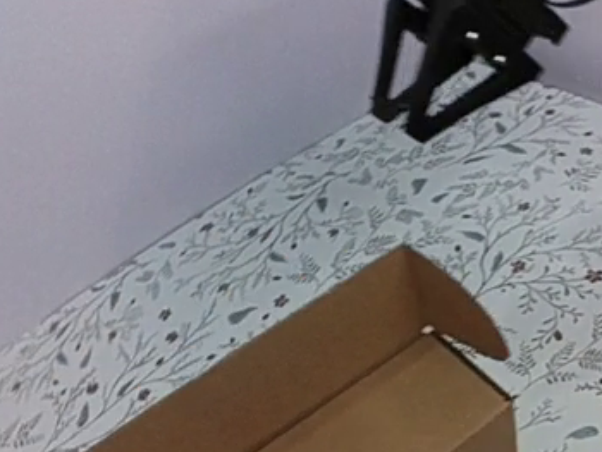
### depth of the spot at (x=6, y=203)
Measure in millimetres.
The camera is 642 millimetres from the spot at (x=6, y=203).

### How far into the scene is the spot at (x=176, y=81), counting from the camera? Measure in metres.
The depth is 0.693 metres.

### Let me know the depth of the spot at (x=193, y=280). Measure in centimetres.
67.8 centimetres.

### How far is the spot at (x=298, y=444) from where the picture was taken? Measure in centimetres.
I'd say 26.2 centimetres.

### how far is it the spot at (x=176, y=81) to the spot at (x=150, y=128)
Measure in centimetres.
Around 6.4 centimetres, point to point.

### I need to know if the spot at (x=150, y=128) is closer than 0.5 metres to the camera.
no

